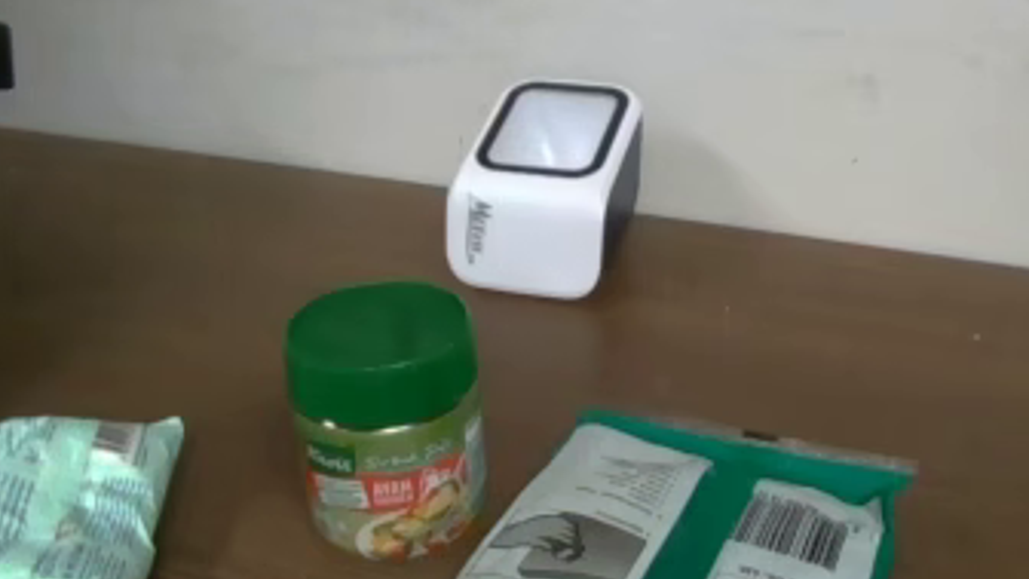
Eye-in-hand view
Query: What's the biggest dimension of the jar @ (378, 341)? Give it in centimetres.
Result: 9.8 cm
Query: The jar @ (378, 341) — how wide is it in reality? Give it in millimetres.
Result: 62 mm
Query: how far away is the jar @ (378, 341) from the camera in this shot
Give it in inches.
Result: 13.3 in
